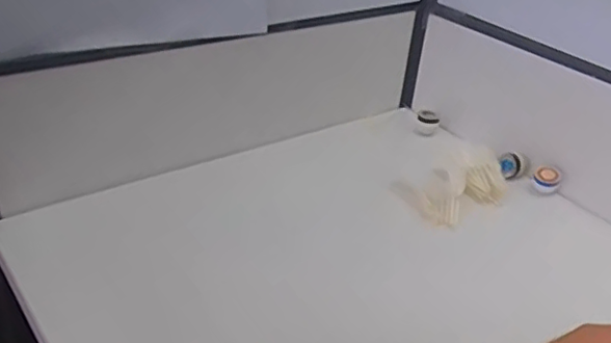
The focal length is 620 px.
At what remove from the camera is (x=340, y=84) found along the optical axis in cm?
70.8

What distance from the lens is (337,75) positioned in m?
0.70

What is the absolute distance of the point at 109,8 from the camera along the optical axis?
17.31 inches

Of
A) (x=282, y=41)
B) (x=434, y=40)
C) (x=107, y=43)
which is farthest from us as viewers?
(x=434, y=40)

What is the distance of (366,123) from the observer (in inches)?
29.14

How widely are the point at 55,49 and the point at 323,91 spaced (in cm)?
29.2

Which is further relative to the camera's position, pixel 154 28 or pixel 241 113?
pixel 241 113

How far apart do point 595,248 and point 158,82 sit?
0.54 metres

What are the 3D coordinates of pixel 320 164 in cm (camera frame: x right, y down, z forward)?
(1.7, -0.8, 71.3)

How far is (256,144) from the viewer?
0.67 m

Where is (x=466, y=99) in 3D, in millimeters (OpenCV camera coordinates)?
(191, -86, 742)

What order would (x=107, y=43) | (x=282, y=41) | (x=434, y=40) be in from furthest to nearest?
(x=434, y=40), (x=282, y=41), (x=107, y=43)

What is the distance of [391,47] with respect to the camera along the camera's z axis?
0.72m

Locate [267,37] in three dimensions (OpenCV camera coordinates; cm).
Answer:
(-3.7, -13.0, 61.0)

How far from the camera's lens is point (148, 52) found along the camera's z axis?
1.809ft

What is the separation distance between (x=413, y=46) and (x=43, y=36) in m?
0.42

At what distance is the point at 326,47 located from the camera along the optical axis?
0.67 metres

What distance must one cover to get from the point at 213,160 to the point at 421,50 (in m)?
0.28

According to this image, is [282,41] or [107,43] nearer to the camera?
[107,43]

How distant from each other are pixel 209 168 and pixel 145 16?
0.626 feet

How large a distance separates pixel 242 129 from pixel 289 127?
5.9 cm

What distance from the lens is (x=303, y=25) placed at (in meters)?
0.63

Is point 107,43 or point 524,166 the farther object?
point 524,166
